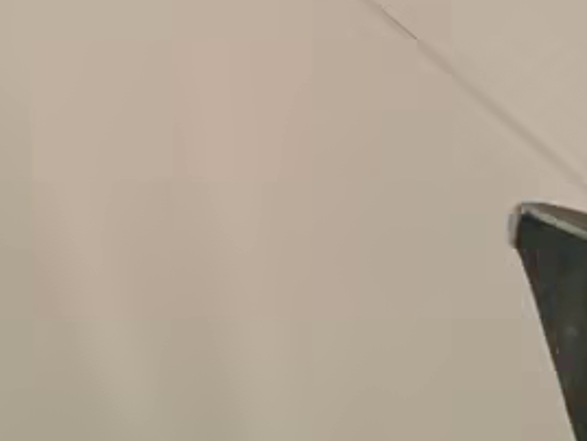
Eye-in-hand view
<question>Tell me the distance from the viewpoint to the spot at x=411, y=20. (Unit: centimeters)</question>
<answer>27.0 centimeters, roughly.</answer>
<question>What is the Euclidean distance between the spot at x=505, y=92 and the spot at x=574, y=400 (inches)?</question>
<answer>I'd say 7.4 inches.</answer>
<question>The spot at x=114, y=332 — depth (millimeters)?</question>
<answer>Its depth is about 171 millimeters.</answer>
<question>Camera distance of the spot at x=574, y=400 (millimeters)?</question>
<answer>The depth is 95 millimeters.</answer>
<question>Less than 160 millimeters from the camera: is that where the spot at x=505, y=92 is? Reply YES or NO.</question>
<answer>NO</answer>
